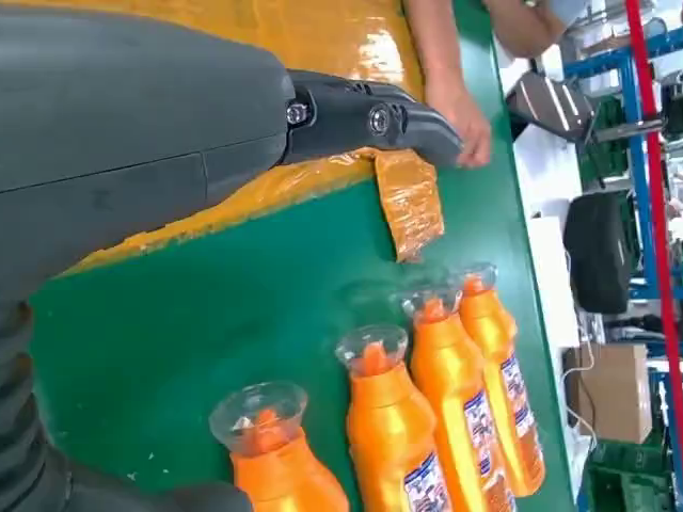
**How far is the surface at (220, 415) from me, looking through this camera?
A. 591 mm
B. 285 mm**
B

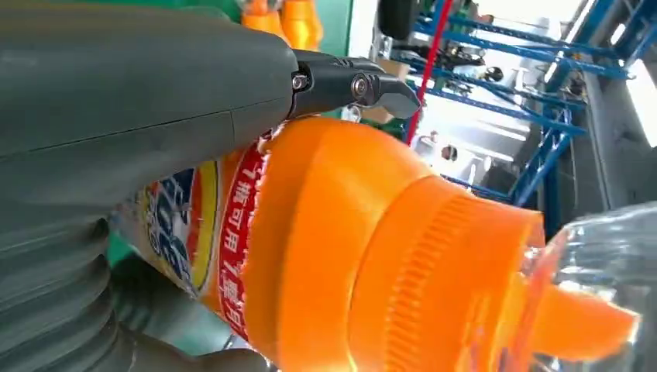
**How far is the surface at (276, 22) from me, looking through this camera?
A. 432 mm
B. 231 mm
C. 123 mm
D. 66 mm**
A

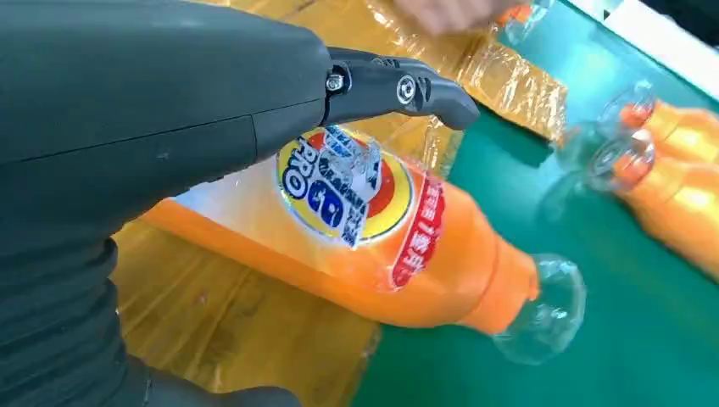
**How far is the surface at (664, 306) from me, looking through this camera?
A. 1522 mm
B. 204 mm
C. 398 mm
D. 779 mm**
B

